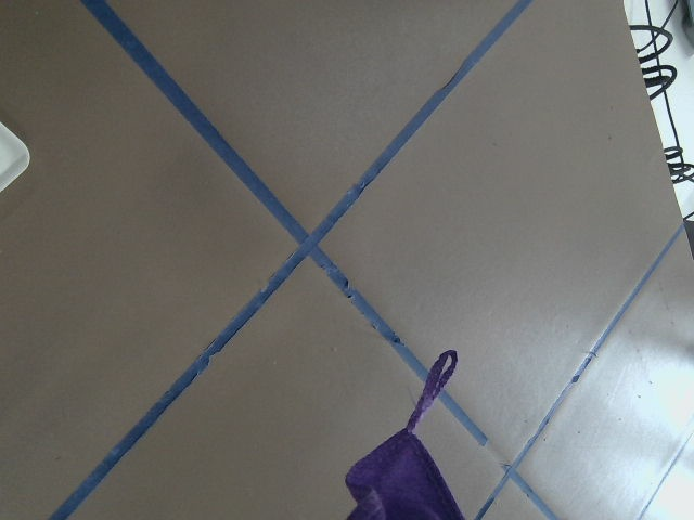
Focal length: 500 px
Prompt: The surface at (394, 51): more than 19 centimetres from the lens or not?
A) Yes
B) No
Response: A

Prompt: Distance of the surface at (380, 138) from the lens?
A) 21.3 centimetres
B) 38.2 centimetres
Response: B

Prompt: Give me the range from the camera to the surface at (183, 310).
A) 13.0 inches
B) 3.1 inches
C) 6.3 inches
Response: A

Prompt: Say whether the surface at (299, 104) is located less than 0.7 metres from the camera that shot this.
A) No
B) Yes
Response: B

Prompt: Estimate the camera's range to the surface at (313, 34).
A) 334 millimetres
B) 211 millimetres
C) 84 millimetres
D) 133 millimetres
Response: A

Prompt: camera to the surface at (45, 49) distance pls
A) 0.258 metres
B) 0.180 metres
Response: A

